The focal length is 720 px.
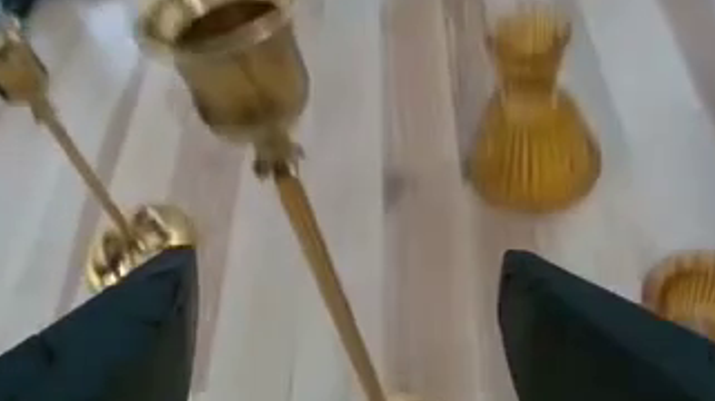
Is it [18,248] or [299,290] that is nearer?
[299,290]

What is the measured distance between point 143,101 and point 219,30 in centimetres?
39.5

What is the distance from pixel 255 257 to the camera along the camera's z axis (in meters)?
0.397

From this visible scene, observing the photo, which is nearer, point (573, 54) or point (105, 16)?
point (573, 54)

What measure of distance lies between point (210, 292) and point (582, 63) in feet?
0.843

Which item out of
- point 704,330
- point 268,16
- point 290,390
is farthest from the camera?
point 290,390

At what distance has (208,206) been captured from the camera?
42.8 cm

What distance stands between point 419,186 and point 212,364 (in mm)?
147

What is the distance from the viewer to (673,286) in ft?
0.812

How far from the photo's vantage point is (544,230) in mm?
374

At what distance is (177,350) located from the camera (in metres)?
0.092

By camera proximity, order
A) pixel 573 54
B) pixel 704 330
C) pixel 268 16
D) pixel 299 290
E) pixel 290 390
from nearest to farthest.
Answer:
pixel 268 16 → pixel 704 330 → pixel 290 390 → pixel 299 290 → pixel 573 54

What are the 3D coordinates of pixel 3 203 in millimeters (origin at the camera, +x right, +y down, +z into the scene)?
(-238, 3, 462)

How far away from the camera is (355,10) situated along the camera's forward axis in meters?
0.524

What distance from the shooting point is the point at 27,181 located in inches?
18.59

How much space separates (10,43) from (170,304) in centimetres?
25.8

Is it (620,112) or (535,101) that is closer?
(535,101)

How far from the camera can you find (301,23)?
527 mm

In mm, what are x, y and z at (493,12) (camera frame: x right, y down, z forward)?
(90, -127, 490)

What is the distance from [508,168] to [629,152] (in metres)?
0.067

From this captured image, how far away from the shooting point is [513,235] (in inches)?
14.76

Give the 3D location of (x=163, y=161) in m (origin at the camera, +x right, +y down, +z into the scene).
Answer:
(-0.127, -0.025, 0.460)
